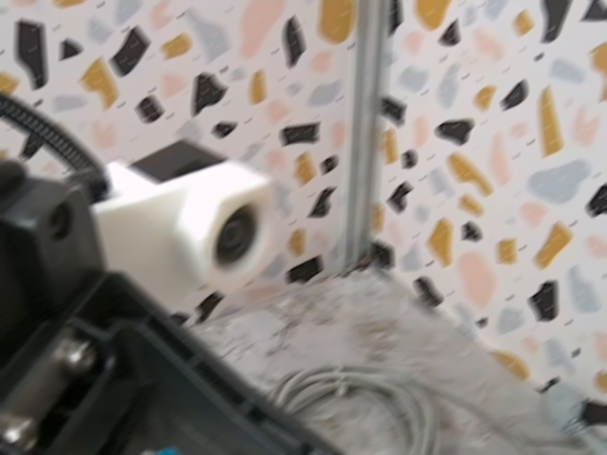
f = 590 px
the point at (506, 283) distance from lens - 67.9cm
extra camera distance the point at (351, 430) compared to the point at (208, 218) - 40.9cm
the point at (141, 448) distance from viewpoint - 12.9cm
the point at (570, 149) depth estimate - 58.5cm
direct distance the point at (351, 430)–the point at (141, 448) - 47.6cm
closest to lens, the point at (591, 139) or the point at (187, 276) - the point at (187, 276)
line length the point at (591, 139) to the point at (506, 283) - 17.3cm
